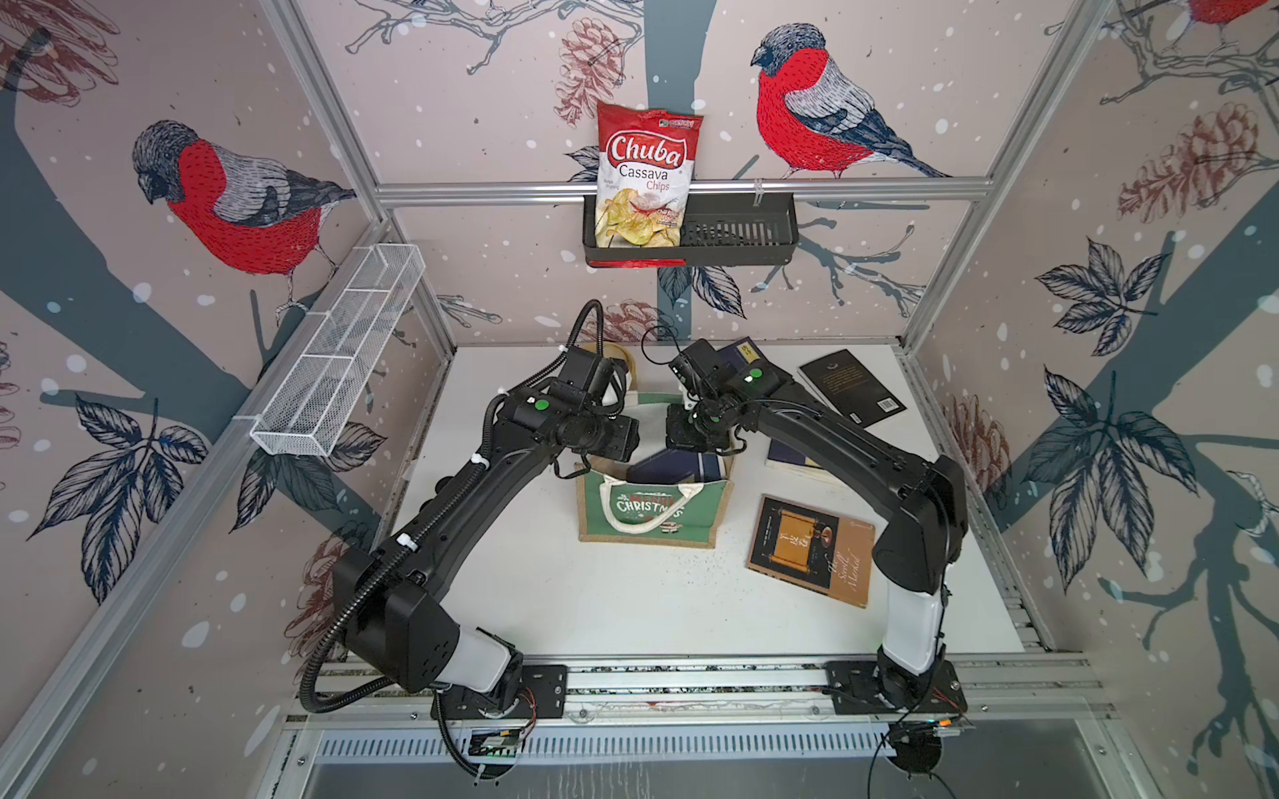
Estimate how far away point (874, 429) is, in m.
1.058
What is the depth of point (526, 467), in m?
0.509
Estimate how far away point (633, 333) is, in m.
1.260
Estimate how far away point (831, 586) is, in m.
0.840
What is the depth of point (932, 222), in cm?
102.2
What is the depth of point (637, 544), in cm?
90.3
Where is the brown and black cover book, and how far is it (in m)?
(808, 546), 0.879 m
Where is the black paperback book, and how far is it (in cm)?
(841, 372), 115.0 cm
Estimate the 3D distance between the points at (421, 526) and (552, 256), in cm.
76.9
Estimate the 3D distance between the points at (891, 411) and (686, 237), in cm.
59.6
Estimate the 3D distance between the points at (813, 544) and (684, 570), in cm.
24.0
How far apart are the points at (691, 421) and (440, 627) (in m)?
0.412
